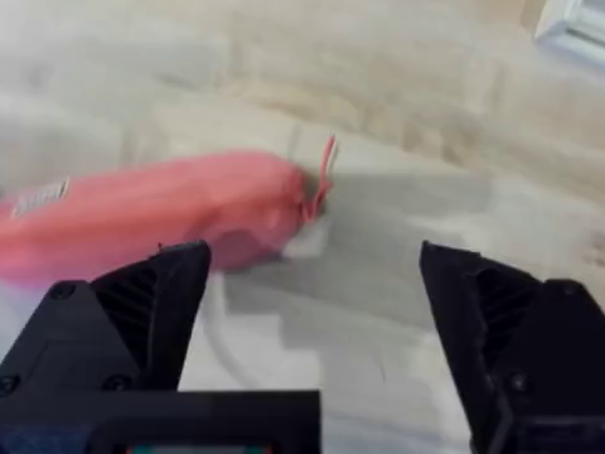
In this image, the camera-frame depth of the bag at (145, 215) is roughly 28.2cm.
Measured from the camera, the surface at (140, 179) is 30.1cm away.
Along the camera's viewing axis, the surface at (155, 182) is 29.6cm out.
